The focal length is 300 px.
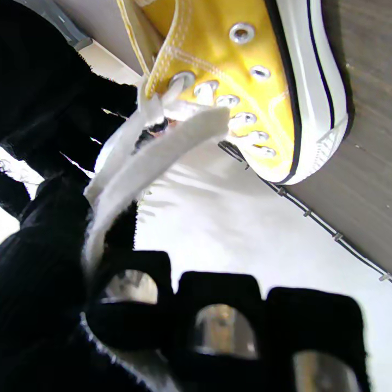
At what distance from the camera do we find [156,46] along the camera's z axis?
12.9cm

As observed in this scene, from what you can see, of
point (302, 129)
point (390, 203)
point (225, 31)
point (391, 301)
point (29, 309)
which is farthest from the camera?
point (391, 301)

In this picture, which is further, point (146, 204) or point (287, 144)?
point (146, 204)

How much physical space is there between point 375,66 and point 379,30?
1.9cm

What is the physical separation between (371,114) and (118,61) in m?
0.628

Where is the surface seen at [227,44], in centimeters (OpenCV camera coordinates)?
(1.1, -5.6, 11.7)

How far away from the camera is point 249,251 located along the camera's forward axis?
0.462 metres

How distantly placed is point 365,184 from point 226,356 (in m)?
0.214

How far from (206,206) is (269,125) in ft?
1.129

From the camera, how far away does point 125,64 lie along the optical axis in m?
0.667

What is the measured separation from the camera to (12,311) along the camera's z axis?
7.0cm

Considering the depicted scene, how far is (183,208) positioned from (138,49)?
0.391 meters

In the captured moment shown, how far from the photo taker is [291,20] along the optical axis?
4.54 inches

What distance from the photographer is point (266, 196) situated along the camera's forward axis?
0.489 m

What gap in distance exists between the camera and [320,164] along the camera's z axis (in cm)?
20.7

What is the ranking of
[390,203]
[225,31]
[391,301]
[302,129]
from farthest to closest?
[391,301], [390,203], [302,129], [225,31]

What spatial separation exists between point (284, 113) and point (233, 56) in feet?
0.142

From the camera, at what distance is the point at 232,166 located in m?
0.519

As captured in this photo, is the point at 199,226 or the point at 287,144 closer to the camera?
the point at 287,144

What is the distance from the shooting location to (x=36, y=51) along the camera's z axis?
0.576 feet

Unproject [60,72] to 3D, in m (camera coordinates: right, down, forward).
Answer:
(-0.089, -0.082, 0.189)

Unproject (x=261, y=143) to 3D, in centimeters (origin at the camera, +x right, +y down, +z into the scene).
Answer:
(3.7, -3.0, 18.5)

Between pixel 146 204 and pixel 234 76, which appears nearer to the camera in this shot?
pixel 234 76
